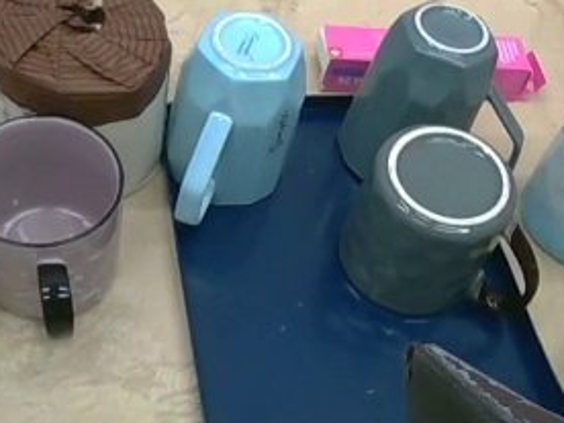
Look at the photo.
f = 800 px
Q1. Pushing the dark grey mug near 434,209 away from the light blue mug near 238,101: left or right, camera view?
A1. right

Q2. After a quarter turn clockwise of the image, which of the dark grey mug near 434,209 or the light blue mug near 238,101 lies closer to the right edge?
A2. the light blue mug

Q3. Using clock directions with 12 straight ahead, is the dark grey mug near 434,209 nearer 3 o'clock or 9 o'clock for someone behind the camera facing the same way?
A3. 3 o'clock

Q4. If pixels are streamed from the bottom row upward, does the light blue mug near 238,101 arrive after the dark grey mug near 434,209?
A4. yes

